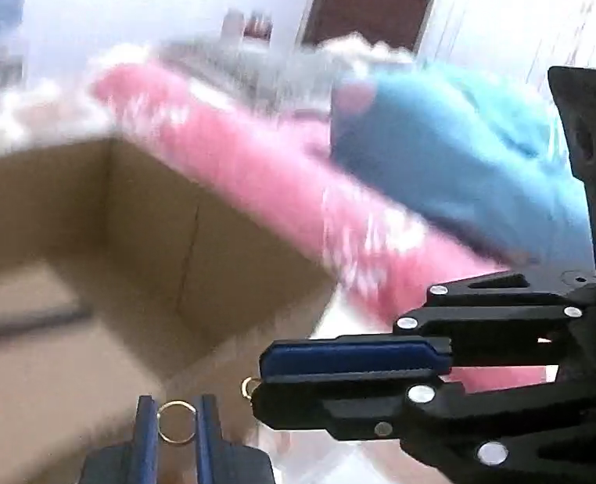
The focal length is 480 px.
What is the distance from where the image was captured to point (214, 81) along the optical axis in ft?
2.451

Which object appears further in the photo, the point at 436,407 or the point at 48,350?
the point at 48,350

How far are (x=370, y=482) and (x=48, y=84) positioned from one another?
0.679 metres

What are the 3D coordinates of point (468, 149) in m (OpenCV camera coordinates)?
(0.220, -0.118, 0.576)

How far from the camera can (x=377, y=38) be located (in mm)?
2716

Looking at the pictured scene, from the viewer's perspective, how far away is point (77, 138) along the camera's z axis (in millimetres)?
318

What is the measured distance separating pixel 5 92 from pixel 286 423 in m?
0.668

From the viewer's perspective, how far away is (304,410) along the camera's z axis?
141 mm

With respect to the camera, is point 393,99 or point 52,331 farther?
point 393,99

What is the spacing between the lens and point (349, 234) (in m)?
0.510

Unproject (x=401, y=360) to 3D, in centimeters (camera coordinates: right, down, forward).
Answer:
(3.2, 3.4, 13.9)

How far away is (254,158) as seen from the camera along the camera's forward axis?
579 millimetres

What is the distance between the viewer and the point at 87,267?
36.1cm

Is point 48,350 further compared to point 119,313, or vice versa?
point 119,313

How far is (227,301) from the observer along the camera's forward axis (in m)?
0.323

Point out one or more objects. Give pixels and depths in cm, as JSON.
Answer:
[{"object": "open cardboard box", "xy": [34, 483], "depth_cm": 12.0}]

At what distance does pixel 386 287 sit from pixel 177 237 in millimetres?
228

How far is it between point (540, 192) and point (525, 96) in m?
0.489
